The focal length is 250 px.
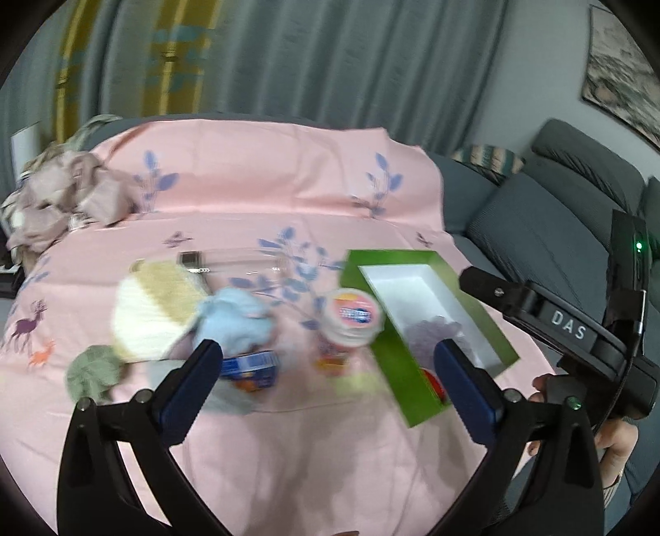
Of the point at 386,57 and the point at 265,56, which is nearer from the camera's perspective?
the point at 265,56

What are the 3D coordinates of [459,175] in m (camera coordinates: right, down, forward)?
(0.477, -0.351, 0.806)

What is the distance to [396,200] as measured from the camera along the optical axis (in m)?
0.67

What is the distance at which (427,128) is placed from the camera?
112.2cm

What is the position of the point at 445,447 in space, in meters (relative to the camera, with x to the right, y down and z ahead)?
(0.147, 0.228, 0.241)

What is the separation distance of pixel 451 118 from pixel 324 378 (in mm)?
1437

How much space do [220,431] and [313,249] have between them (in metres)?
0.36

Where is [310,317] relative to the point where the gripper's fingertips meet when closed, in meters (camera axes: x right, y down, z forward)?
(-0.029, 0.035, 0.240)

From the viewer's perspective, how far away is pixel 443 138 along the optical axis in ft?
3.90

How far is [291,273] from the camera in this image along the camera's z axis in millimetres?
434

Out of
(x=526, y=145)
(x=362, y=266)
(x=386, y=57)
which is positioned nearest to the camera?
(x=362, y=266)

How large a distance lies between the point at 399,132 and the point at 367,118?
0.20 metres

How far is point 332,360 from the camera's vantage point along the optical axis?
0.28m

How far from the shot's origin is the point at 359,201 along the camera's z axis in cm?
64.8

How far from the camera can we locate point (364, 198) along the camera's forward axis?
0.65m

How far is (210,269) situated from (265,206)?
262mm

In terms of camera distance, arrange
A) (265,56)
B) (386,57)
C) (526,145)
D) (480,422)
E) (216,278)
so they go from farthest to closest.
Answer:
(526,145) → (386,57) → (265,56) → (216,278) → (480,422)

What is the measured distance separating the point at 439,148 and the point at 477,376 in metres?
1.48

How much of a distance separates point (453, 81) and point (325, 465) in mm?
1554

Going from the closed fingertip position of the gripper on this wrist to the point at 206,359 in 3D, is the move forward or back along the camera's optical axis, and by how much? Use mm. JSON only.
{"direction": "back", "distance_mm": 40}

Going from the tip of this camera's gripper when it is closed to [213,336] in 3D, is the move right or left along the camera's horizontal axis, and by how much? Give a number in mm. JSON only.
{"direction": "left", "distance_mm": 122}

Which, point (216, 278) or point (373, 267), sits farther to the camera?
point (373, 267)

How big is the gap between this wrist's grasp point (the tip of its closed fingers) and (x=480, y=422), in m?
0.09

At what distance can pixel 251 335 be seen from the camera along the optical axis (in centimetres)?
25.2

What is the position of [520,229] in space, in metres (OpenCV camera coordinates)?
(0.629, -0.133, 0.661)

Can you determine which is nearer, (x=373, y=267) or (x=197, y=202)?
(x=373, y=267)

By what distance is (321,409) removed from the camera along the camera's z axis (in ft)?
0.87
